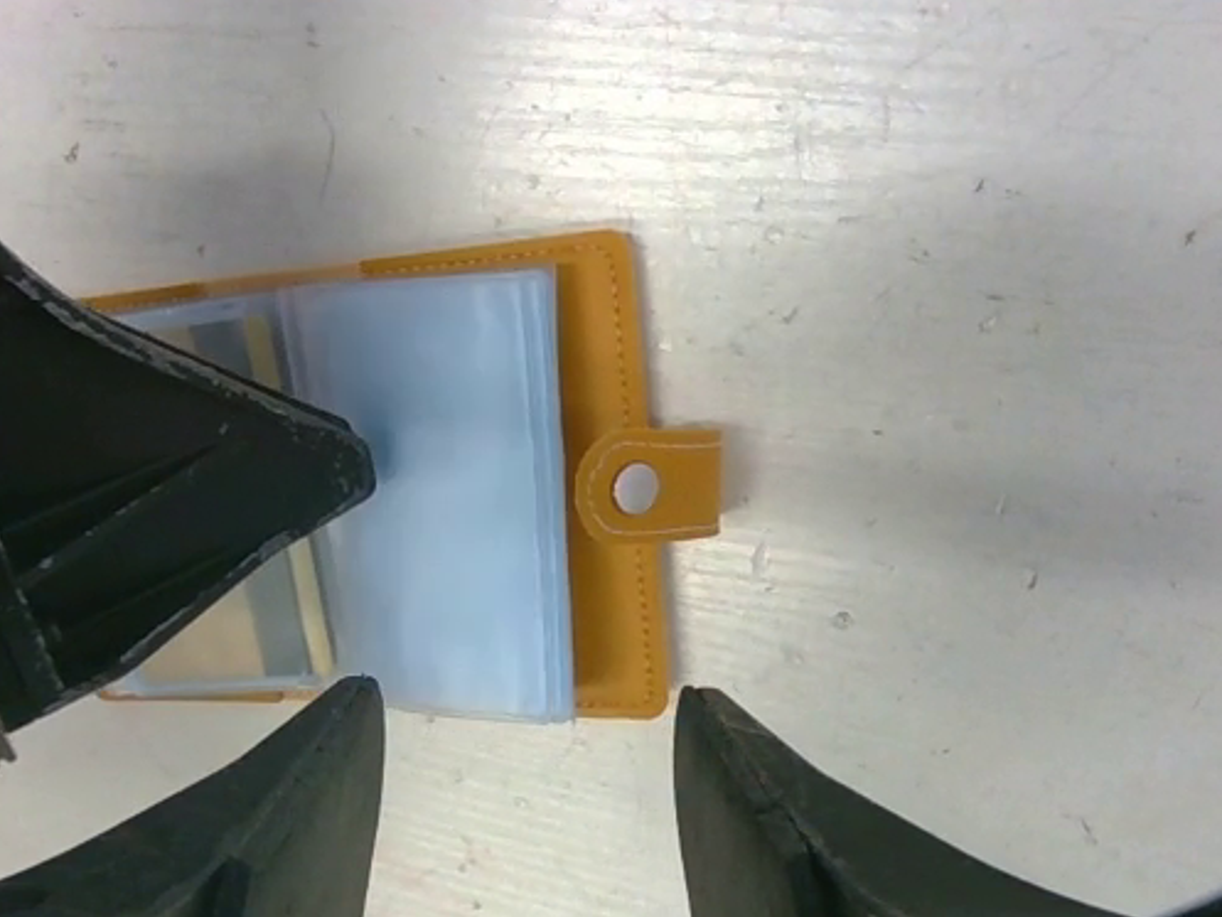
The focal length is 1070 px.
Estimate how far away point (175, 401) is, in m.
0.18
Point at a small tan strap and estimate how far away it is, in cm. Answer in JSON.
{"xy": [650, 468], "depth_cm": 21.5}
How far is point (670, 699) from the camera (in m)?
0.25
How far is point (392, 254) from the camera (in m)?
0.23
